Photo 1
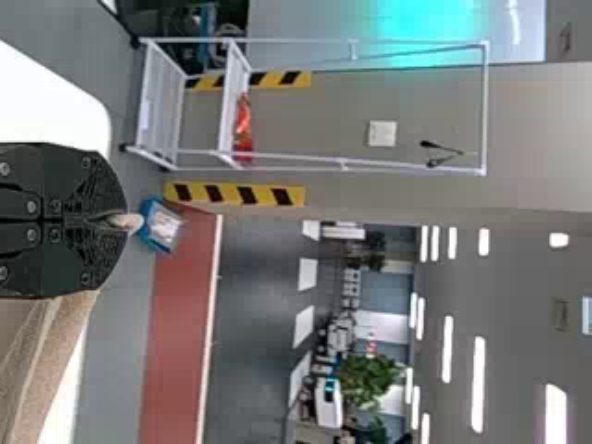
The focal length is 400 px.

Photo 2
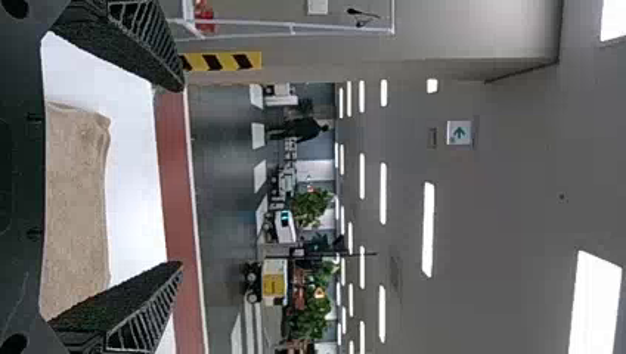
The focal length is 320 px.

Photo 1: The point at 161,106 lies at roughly 1.98 m from the camera.
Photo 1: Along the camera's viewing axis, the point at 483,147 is 1.70 m out.
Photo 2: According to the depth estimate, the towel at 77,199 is 0.34 m from the camera.
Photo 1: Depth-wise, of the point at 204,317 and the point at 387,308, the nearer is the point at 204,317.
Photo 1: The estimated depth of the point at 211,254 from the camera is 2.99 m.
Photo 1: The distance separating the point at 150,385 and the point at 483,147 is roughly 2.10 m.
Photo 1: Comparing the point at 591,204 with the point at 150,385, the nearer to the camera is the point at 591,204.
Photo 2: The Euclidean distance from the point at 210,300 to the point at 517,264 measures 2.98 m.
